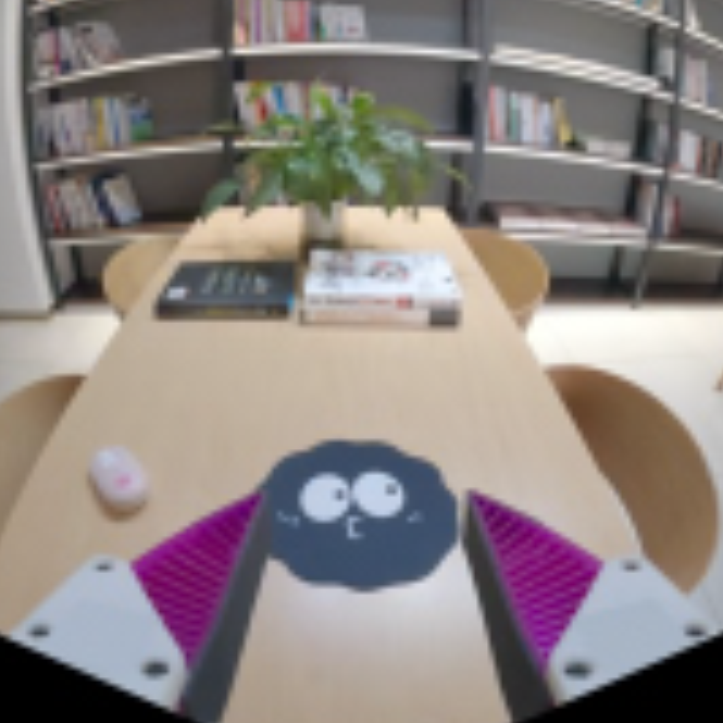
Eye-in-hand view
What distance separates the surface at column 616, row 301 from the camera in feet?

8.4 ft.

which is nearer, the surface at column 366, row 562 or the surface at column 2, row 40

The surface at column 366, row 562.

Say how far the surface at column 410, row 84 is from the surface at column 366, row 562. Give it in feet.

7.3 ft.

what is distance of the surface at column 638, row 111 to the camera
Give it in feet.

6.8 ft.

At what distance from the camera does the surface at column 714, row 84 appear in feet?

6.2 ft.

